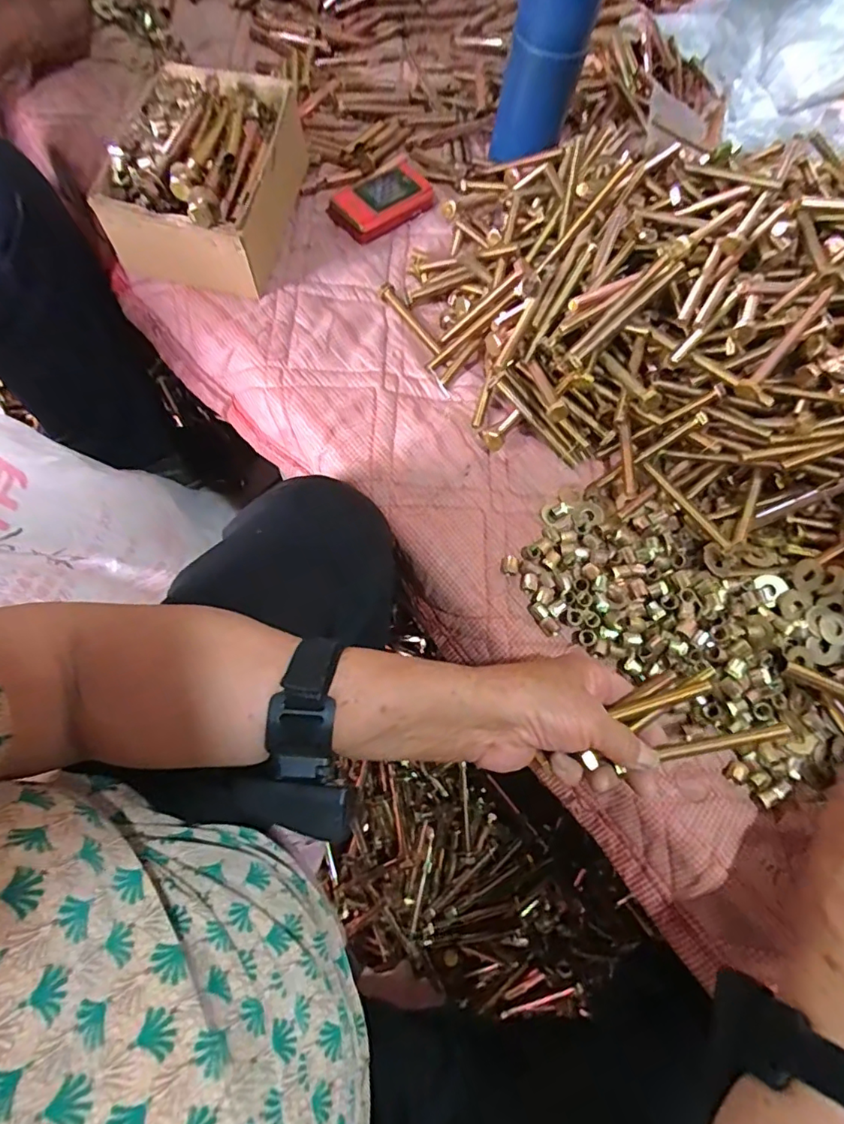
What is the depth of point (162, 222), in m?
0.440
